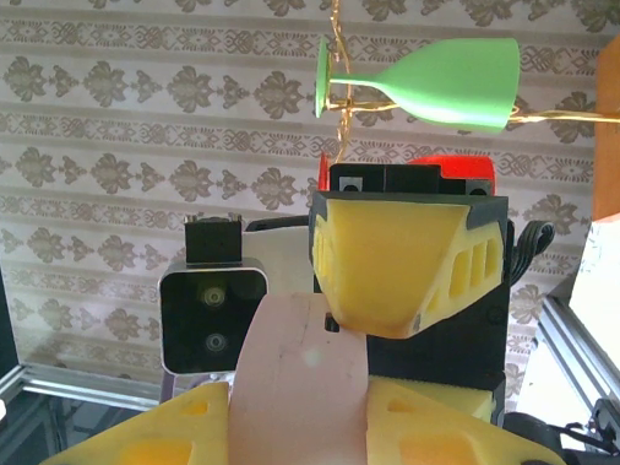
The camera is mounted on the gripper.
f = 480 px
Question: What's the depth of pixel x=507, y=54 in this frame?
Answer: ~40.3cm

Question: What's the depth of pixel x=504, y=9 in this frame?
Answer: ~62.0cm

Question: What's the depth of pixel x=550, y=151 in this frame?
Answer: ~67.1cm

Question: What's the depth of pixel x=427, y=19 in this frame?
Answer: ~63.5cm

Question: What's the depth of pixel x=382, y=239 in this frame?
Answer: ~10.6cm

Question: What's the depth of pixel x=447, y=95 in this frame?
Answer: ~41.2cm

